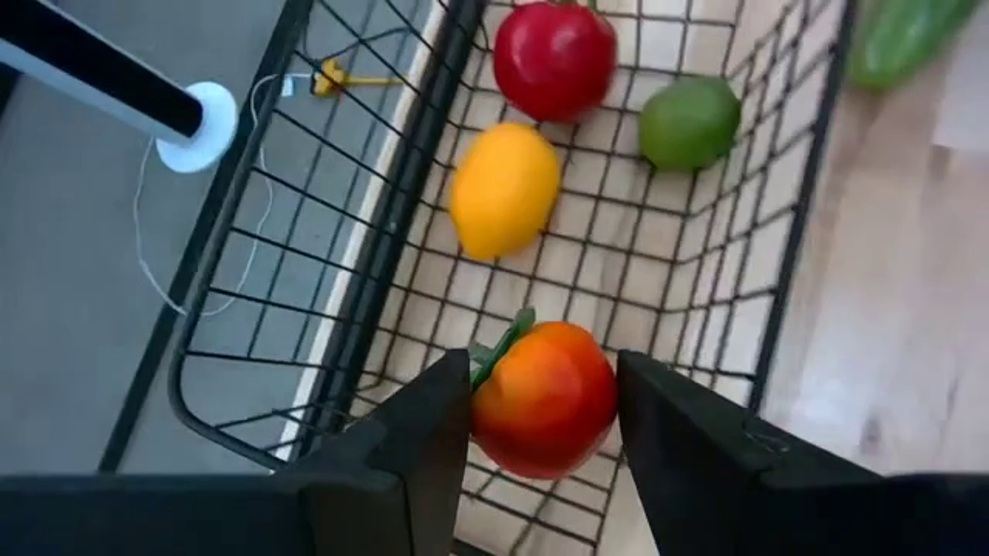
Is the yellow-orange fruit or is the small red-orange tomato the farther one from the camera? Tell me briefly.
The yellow-orange fruit.
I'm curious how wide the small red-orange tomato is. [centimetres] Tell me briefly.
Just about 2.8 cm.
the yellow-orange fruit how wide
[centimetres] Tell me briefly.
5.9 cm or so.
